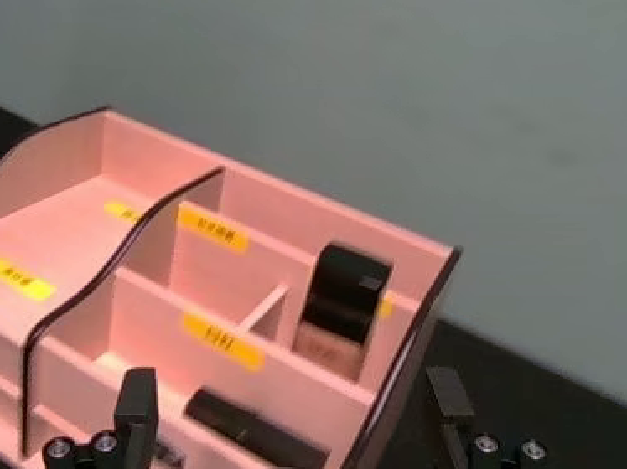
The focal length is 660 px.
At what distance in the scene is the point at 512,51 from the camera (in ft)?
1.65

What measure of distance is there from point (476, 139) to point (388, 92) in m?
0.08

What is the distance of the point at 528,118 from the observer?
516 mm

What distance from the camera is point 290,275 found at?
0.39 metres

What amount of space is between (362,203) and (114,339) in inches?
11.28

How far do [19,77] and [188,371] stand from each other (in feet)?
1.76

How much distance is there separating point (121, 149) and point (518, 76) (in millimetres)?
306

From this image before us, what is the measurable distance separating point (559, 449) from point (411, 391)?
10.5 centimetres

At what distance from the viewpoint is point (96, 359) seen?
1.274ft

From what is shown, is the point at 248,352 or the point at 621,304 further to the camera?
the point at 621,304

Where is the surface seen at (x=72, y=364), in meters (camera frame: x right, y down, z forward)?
(-0.119, 0.064, 0.323)

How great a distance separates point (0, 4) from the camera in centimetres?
71.8

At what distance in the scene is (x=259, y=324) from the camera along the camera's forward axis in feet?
1.23

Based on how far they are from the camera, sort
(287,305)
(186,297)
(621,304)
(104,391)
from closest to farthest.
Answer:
(104,391)
(287,305)
(186,297)
(621,304)

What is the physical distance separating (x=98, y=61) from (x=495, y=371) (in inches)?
19.52

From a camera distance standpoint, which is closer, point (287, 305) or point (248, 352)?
point (248, 352)

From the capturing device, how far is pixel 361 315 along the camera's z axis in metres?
0.35

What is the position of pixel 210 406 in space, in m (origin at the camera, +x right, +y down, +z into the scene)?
(-0.055, 0.090, 0.354)

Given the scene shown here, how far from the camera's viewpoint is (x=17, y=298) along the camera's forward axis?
1.186 feet

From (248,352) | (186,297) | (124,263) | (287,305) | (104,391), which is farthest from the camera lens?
(186,297)

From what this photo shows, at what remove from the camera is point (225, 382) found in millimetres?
362

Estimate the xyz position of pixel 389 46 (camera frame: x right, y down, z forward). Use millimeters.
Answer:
(63, -156, 540)

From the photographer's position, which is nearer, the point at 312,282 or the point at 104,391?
the point at 104,391
